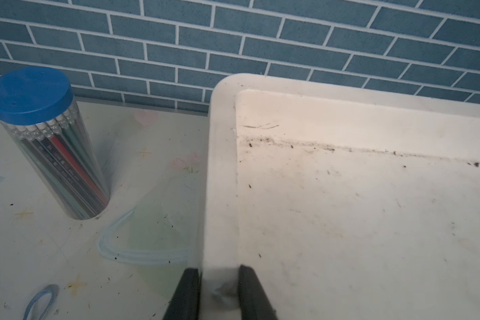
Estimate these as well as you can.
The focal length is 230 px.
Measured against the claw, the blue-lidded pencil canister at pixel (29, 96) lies left.
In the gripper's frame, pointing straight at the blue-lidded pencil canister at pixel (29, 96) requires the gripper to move up.
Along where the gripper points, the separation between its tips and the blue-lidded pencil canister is 14.7 centimeters.
